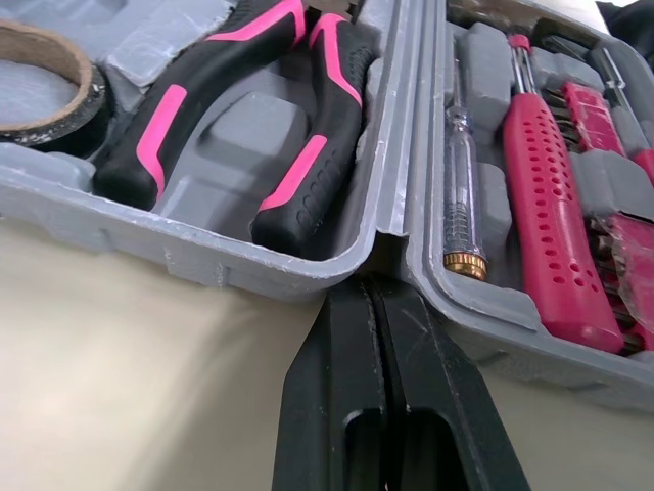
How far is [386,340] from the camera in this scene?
0.226 feet

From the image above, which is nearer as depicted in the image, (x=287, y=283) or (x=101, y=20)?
(x=287, y=283)

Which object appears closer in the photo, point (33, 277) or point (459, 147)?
point (33, 277)

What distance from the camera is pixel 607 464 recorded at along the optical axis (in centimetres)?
9.2

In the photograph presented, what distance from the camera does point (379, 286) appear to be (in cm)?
8.4

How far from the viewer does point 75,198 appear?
0.071 metres

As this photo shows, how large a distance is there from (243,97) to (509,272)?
0.296 ft

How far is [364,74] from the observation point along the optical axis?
127 millimetres

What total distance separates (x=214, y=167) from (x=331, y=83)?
4.1 cm

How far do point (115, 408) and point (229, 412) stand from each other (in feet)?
0.070

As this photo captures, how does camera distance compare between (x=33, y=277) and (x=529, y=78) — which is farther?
(x=529, y=78)

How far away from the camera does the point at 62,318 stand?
81 millimetres

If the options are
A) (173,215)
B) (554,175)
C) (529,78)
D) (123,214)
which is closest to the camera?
(123,214)

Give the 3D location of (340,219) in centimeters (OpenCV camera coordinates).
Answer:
(0.3, -0.6, 9.3)

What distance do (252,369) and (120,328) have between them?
2.9 centimetres

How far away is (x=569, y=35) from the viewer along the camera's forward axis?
0.652 ft

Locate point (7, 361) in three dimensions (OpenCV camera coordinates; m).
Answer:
(-0.061, 0.022, 0.075)

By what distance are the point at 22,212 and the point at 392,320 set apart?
75 mm

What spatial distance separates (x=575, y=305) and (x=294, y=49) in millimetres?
117

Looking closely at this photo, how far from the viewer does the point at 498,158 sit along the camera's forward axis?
13.9 cm

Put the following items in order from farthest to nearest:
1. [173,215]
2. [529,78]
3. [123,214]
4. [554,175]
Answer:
[529,78] → [554,175] → [173,215] → [123,214]

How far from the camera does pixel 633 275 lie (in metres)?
0.107

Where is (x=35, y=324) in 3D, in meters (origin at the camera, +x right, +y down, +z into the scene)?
(-0.059, 0.016, 0.079)
